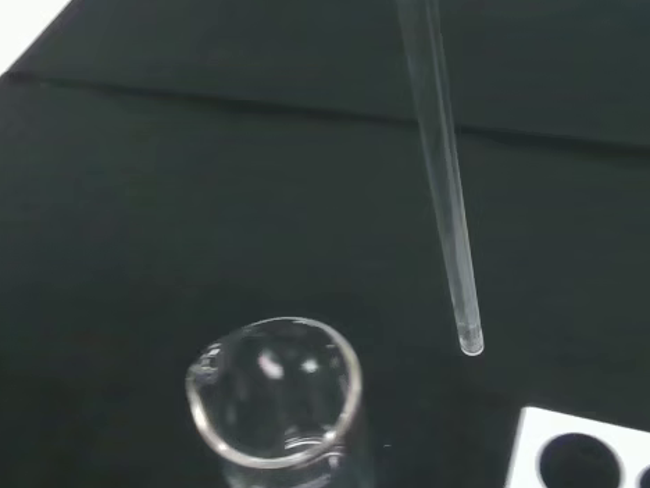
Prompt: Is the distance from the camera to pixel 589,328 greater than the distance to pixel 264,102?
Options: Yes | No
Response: No

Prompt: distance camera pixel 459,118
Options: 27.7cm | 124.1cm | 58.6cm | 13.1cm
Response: 58.6cm

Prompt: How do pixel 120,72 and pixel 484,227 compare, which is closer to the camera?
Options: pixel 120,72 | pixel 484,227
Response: pixel 484,227

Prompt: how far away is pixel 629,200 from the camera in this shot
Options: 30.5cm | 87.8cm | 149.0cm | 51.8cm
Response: 51.8cm

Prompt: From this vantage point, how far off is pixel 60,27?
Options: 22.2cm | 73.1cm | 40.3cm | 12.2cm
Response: 73.1cm

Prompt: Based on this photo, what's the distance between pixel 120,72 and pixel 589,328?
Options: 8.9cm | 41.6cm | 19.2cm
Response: 41.6cm

